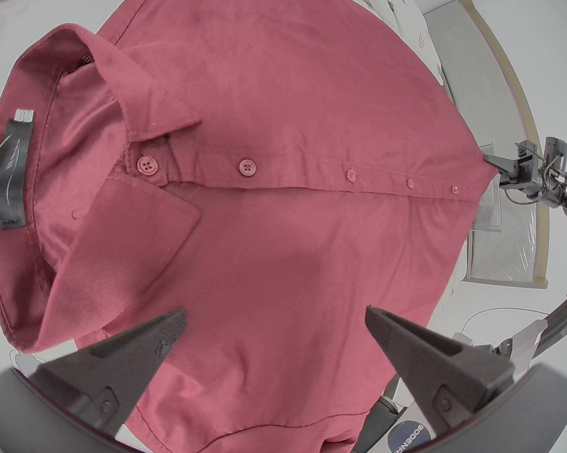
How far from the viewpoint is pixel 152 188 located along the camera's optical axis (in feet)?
0.305

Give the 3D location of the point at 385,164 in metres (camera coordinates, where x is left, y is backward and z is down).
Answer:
(-0.110, -0.184, -0.065)

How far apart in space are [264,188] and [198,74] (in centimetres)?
9.1

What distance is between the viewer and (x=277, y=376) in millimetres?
135

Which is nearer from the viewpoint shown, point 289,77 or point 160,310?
point 160,310

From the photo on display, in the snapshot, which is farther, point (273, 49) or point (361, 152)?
point (361, 152)

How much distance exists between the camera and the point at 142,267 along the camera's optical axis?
89 mm

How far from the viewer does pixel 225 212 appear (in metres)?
0.117

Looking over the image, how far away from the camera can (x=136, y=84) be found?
77 millimetres

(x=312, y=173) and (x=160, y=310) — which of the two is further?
(x=312, y=173)

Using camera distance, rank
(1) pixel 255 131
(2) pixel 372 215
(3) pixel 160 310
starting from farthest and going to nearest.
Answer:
1. (2) pixel 372 215
2. (1) pixel 255 131
3. (3) pixel 160 310

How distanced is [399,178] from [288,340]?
199 millimetres

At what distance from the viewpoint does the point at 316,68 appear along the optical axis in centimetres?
13.3

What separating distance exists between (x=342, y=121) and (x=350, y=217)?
8.8cm

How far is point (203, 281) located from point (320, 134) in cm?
14.0

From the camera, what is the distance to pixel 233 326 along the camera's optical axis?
0.379 feet

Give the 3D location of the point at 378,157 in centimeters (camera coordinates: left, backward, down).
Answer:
(-10.1, -18.1, -7.1)

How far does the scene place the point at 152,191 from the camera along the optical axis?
0.093 metres

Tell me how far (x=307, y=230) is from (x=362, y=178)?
0.079 meters

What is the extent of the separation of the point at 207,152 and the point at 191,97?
0.126 feet

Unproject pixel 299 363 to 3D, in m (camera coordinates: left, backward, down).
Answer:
(-0.015, -0.145, 0.119)

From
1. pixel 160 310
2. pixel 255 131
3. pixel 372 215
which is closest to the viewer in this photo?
pixel 160 310

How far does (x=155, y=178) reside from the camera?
0.305ft
